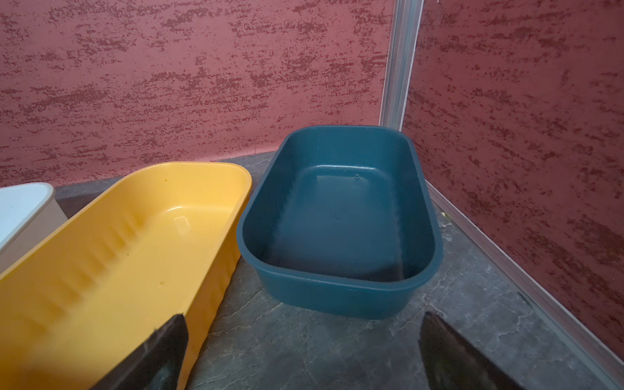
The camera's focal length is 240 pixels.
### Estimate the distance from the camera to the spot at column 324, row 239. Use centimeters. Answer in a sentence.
The spot at column 324, row 239 appears at a camera distance of 26.6 cm.

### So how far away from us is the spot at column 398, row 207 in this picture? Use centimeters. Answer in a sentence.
The spot at column 398, row 207 lies at roughly 29.3 cm from the camera.

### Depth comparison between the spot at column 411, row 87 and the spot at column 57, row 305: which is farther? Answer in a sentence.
Between the spot at column 57, row 305 and the spot at column 411, row 87, the one that lies farther from the camera is the spot at column 411, row 87.

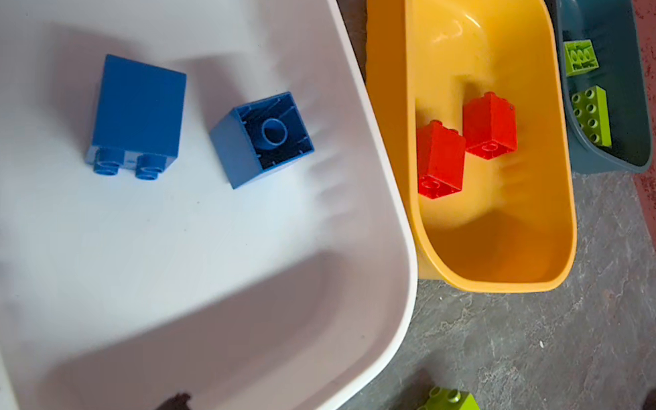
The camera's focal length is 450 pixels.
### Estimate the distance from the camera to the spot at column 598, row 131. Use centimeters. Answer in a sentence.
The spot at column 598, row 131 appears at a camera distance of 42.5 cm.

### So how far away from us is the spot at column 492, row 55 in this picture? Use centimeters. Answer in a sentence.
The spot at column 492, row 55 lies at roughly 38.8 cm from the camera.

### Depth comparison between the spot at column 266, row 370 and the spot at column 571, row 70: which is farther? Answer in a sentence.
Between the spot at column 571, row 70 and the spot at column 266, row 370, the one that lies farther from the camera is the spot at column 571, row 70.

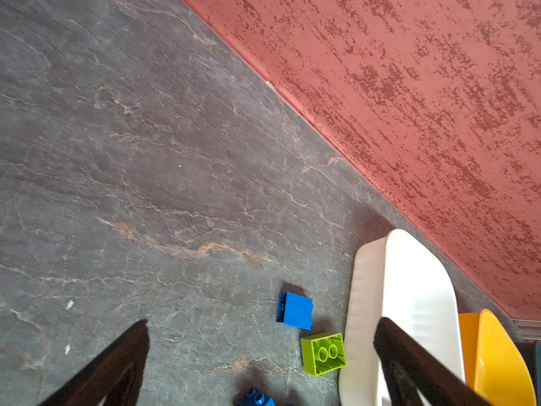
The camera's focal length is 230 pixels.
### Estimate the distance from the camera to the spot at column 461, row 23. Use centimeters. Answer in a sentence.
The spot at column 461, row 23 appears at a camera distance of 27.3 cm.

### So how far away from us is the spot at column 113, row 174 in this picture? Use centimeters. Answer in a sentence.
The spot at column 113, row 174 lies at roughly 21.9 cm from the camera.

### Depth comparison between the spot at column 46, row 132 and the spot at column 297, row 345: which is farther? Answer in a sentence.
Between the spot at column 297, row 345 and the spot at column 46, row 132, the one that lies farther from the camera is the spot at column 297, row 345.

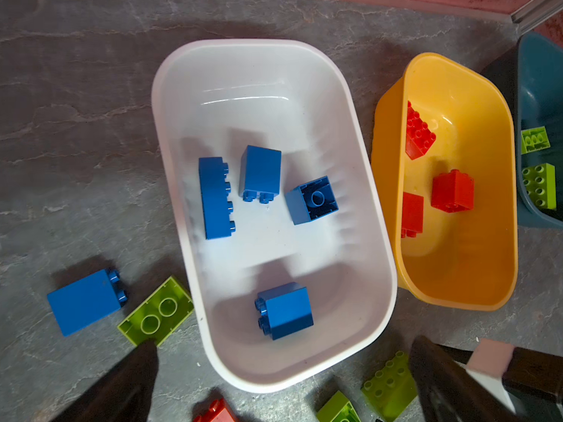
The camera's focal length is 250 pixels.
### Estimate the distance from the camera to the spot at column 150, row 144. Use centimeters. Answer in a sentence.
The spot at column 150, row 144 appears at a camera distance of 23.3 cm.

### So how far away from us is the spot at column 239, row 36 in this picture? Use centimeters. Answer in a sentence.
The spot at column 239, row 36 lies at roughly 27.3 cm from the camera.

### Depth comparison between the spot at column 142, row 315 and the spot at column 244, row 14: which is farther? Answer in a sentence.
Between the spot at column 244, row 14 and the spot at column 142, row 315, the one that lies farther from the camera is the spot at column 244, row 14.

